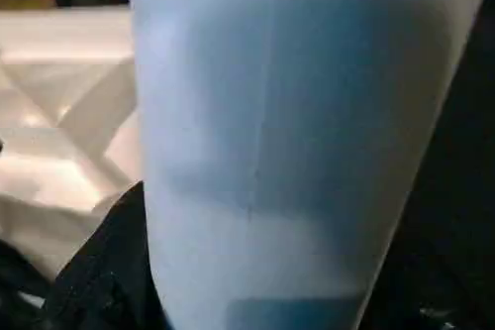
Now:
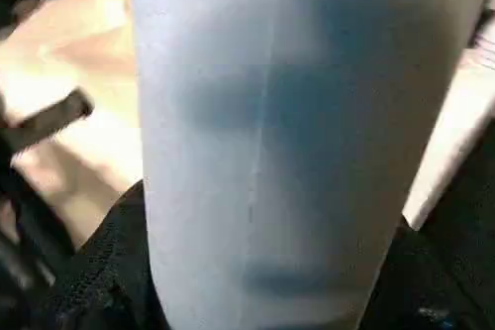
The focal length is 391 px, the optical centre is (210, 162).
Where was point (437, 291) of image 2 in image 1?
on the gripper
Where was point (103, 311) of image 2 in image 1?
on the gripper
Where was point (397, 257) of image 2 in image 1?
on the gripper
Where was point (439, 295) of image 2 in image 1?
on the gripper
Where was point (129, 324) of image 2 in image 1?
on the gripper
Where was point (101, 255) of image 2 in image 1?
on the gripper
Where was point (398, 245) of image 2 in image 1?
on the gripper
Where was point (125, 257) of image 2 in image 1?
on the gripper
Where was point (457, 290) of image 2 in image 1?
on the gripper
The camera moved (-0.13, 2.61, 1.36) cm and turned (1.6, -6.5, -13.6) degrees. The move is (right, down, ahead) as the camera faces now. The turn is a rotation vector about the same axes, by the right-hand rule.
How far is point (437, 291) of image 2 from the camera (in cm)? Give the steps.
In image 1: it moves with the camera, so can't triangulate
Depth by eye ≈ 6.3 cm
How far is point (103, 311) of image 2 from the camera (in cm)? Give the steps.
In image 1: it moves with the camera, so can't triangulate
Depth by eye ≈ 6.0 cm
